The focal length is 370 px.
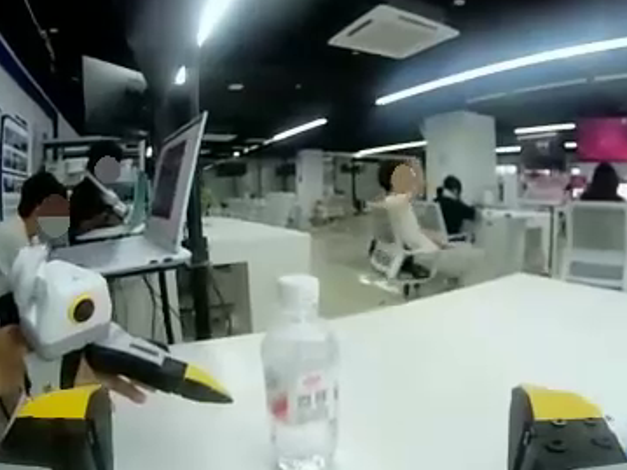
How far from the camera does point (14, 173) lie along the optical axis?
9.050 ft

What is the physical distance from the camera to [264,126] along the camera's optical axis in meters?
5.082

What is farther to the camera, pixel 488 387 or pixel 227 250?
pixel 227 250

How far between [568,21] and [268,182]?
4.274 m

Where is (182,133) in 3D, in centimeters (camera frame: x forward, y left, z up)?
(70.3, 26.7, 20.7)

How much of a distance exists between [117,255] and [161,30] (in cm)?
46.3

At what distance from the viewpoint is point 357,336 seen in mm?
597

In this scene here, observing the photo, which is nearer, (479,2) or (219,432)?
(219,432)

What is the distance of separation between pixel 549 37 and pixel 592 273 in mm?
2510

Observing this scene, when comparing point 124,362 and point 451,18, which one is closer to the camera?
point 124,362

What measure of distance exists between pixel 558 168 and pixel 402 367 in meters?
3.700

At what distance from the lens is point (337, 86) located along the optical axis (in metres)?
4.789

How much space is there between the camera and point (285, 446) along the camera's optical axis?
0.274 meters

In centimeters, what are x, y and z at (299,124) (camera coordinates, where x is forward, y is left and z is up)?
(508.1, 19.3, 156.0)

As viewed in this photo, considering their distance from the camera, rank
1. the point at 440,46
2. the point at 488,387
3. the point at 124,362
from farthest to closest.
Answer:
the point at 440,46 → the point at 488,387 → the point at 124,362

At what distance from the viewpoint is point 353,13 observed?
9.106 feet

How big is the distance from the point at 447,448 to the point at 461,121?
4872 mm

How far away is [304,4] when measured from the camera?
2.757 metres

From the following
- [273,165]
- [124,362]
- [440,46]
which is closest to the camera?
[124,362]

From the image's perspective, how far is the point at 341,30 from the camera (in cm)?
302.3

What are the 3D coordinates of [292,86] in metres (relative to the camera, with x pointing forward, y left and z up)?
(4.772, 0.281, 2.032)

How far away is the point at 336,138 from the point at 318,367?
199.95 inches

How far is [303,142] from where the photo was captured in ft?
16.878
